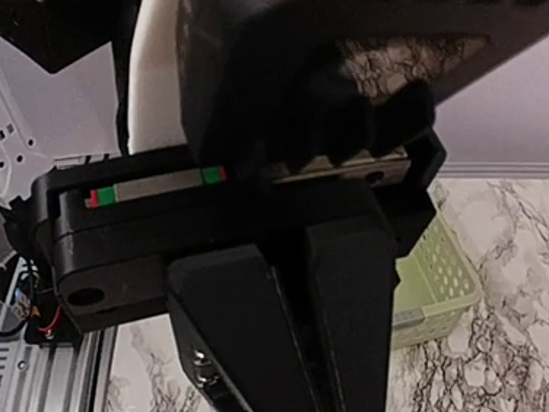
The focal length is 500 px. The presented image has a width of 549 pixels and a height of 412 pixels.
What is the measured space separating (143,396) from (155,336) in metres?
0.068

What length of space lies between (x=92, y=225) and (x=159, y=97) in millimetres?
28

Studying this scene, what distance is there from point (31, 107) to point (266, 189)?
68.9 centimetres

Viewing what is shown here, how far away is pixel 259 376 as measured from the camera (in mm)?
92

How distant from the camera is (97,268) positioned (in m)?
0.092

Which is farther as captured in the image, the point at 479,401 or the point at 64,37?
the point at 479,401

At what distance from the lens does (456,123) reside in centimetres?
68.9

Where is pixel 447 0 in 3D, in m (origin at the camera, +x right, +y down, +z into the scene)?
(0.013, -0.017, 0.036)

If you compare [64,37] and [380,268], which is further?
[64,37]

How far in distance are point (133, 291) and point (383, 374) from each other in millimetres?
55

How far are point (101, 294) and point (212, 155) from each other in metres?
0.047

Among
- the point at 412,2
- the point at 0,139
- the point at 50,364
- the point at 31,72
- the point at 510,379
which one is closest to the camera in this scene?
the point at 412,2

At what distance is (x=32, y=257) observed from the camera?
48.9 centimetres

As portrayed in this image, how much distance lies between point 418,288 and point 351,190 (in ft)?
1.459

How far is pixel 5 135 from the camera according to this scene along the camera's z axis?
1.321 ft

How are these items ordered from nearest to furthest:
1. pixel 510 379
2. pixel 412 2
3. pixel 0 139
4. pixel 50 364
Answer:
1. pixel 412 2
2. pixel 0 139
3. pixel 510 379
4. pixel 50 364

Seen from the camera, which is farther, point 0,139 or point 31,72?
point 31,72

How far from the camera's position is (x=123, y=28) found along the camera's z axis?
170 mm

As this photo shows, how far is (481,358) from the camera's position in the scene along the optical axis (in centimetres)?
45.9

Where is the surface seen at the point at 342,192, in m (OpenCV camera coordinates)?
(0.015, -0.003, 0.110)

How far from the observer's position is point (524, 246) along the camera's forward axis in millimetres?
560

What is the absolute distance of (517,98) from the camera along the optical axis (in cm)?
65.9

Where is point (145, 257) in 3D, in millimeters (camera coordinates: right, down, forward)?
(-25, 10, 94)
